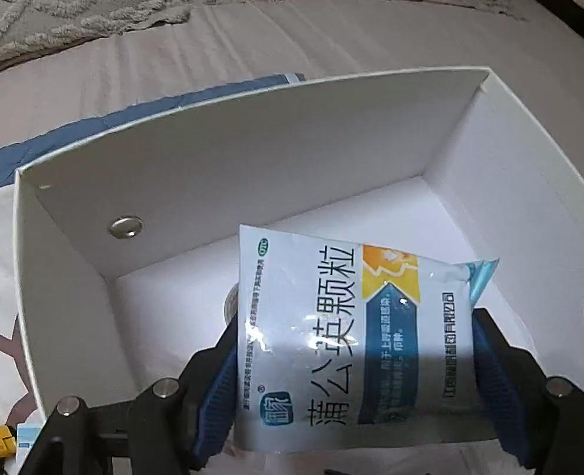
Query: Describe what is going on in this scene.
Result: A black gripper is holding a shiny white and blue packet with Chinese writing on it, over or inside an open white box. The box sits on a bed or similar surface with grey-beige fabric behind it. Some small colourful items are partly visible at the lower left edge.
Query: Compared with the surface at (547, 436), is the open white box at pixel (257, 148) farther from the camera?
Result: yes
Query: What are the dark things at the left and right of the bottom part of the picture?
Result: They are the black fingers of a gripper.
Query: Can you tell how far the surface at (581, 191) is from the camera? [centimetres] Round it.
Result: approx. 15 centimetres
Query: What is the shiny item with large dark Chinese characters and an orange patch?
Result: A packet of medicine granules
